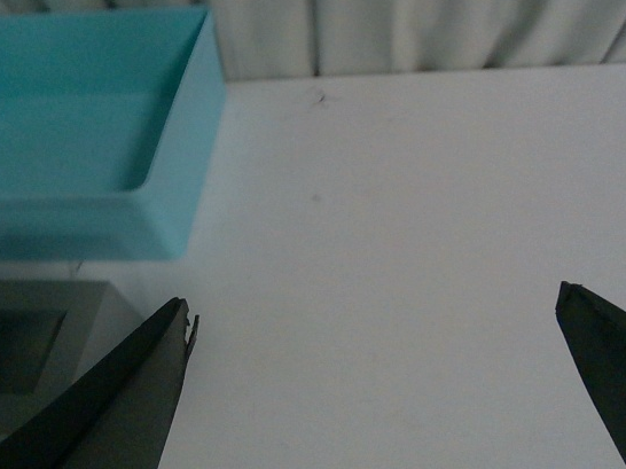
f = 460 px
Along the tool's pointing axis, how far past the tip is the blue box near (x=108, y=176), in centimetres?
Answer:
About 32.6 centimetres, forward only.
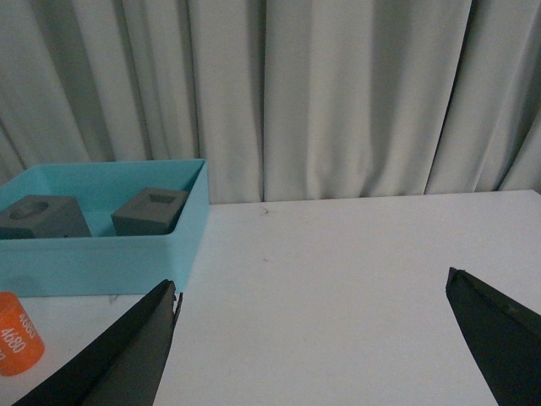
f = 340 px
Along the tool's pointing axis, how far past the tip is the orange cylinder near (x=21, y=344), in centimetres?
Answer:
About 15.4 centimetres, forward only.
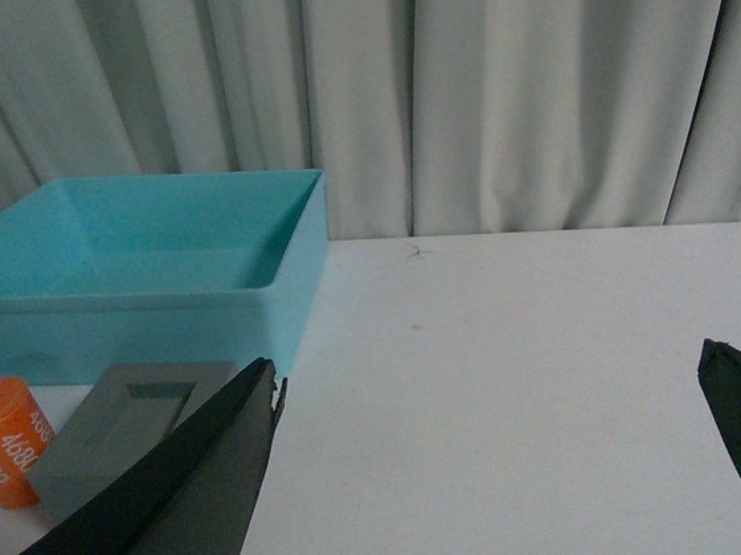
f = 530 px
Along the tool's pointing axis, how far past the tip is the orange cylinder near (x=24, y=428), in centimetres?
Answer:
About 15.9 centimetres, forward only.
